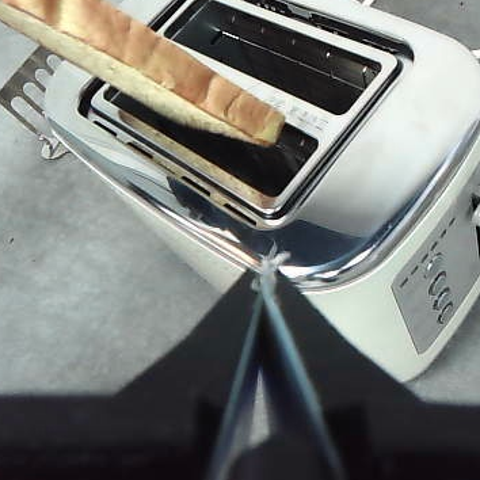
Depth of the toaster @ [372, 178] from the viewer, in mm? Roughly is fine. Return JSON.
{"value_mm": 268}
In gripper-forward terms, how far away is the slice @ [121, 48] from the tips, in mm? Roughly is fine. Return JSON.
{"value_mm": 108}
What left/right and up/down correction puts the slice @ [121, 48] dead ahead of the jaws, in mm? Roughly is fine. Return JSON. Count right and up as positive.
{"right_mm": -55, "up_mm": 31}
